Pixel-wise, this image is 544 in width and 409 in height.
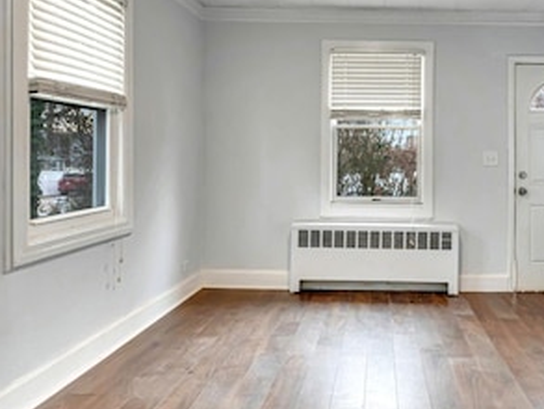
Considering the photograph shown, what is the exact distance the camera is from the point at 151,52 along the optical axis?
405cm

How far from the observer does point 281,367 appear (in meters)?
3.25

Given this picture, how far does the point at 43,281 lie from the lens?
2987mm

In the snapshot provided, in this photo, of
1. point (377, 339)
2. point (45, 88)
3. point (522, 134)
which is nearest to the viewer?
point (45, 88)

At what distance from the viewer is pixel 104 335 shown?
11.7 feet

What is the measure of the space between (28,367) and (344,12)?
3457 mm

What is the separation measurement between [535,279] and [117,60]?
3700 millimetres

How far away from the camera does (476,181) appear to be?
15.6 feet

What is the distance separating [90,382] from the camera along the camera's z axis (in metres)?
3.19

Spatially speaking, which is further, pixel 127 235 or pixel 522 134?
pixel 522 134

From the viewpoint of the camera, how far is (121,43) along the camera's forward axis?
11.9ft

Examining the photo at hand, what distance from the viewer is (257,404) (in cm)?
278

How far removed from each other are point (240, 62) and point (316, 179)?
3.96 ft

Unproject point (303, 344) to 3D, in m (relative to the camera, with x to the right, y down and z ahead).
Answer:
(0.21, 0.85, 3.60)

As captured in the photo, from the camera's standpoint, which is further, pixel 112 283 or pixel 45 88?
pixel 112 283

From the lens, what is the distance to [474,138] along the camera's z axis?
4.73m

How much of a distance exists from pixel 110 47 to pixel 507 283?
141 inches

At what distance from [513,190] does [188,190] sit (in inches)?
107

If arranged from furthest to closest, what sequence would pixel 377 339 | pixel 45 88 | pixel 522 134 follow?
pixel 522 134 → pixel 377 339 → pixel 45 88

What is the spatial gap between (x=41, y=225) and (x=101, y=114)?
875 millimetres

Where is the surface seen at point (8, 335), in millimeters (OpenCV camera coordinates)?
(-1085, 544, 2749)

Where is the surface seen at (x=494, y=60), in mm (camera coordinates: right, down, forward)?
(1923, -1244, 4656)

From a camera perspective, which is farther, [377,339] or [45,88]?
[377,339]
